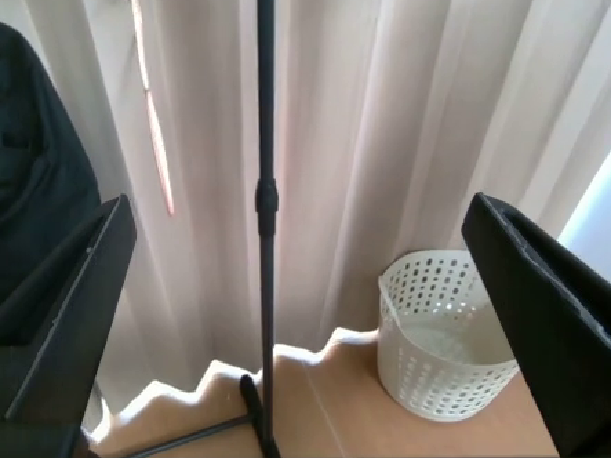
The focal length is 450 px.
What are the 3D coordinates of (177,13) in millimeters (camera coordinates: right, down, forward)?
(-182, -307, 626)

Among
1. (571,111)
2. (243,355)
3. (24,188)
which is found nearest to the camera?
(24,188)

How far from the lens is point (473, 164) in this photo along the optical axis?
1.068 meters

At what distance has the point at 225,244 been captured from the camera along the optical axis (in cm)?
93.7

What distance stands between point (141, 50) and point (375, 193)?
58.4 cm

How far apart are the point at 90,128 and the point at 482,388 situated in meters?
1.013

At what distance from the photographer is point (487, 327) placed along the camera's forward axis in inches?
52.54

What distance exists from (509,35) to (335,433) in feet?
3.266

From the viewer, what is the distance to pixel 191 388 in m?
1.192

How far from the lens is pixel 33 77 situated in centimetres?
51.8

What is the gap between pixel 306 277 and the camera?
3.724 ft

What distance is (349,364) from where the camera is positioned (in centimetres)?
135.4

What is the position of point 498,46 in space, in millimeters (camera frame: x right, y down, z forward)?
(353, -336, 857)

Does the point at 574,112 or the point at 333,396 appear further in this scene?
the point at 333,396

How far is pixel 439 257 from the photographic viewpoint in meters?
1.289

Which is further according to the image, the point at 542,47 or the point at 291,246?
the point at 291,246

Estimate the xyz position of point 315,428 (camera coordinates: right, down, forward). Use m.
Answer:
(0.024, 0.526, 1.199)

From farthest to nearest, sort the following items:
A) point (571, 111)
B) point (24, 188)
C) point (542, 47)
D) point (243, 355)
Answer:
1. point (243, 355)
2. point (571, 111)
3. point (542, 47)
4. point (24, 188)

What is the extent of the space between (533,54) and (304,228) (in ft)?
1.860

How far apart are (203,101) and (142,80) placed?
0.109 meters

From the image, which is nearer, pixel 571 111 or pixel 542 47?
pixel 542 47

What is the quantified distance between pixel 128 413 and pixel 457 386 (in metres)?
0.836

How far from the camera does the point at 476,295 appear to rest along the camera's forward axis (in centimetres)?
133.9
